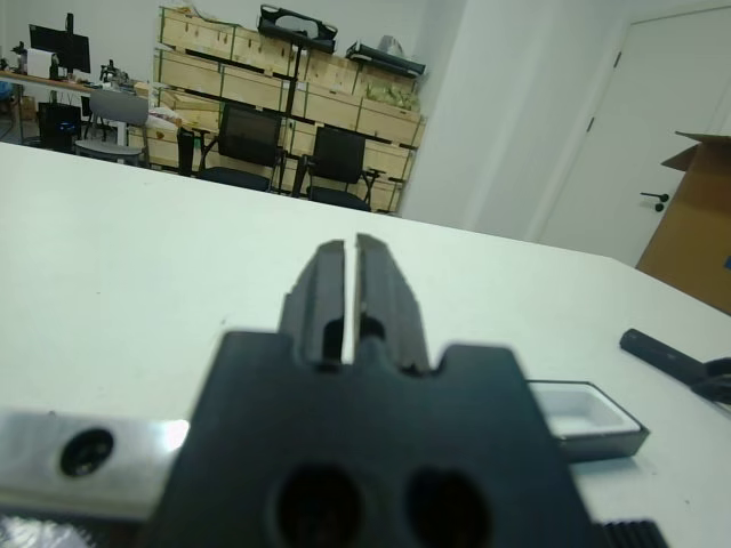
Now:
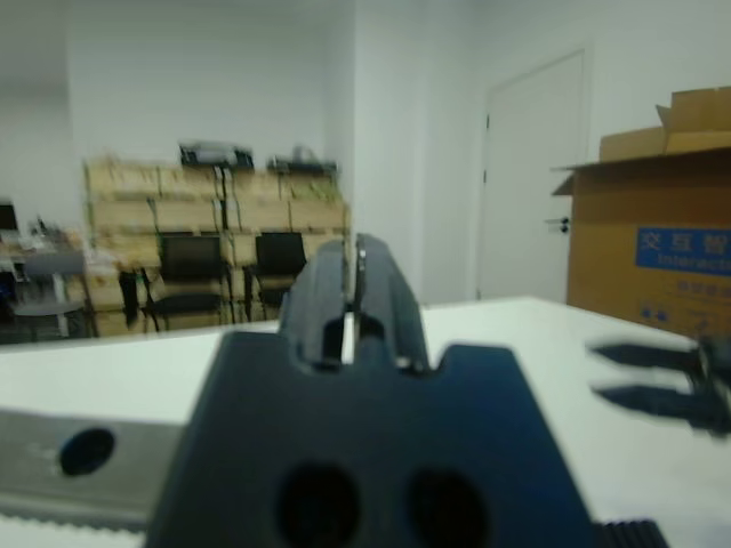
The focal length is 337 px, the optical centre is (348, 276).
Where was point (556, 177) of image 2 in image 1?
[678, 144]
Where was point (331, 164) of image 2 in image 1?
[418, 69]
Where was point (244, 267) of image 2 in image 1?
[299, 157]
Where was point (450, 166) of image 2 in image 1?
[555, 101]
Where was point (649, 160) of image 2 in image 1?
out of view
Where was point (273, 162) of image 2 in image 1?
[356, 51]
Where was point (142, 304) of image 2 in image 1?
[195, 167]
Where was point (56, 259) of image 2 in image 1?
[121, 101]
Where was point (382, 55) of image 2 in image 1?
out of view
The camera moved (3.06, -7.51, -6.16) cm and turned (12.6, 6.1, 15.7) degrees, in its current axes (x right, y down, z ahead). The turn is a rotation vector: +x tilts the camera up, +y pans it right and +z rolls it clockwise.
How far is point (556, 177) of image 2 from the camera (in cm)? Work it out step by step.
In image 1: (678, 144)
Lens distortion: too large to triangulate
Depth ≈ 216.9 cm
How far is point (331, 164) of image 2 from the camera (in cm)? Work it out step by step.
In image 1: (418, 69)
Lens distortion: small
Without the rotation = (418, 69) rotated by (-12.6, -6.1, -15.7) degrees = (334, 156)
Shift in y = 156 − 164 = -8 px, too small to triangulate
Depth ≈ 272.2 cm
